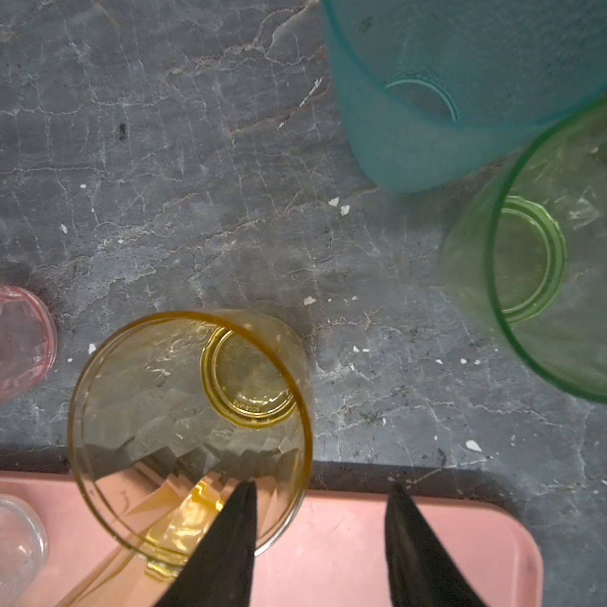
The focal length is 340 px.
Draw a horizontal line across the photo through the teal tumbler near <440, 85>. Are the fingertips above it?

no

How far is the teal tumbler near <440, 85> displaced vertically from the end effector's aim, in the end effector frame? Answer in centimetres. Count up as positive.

10.3

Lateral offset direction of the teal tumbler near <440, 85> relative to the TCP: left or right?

right

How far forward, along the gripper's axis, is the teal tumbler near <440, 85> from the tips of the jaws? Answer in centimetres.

14.5

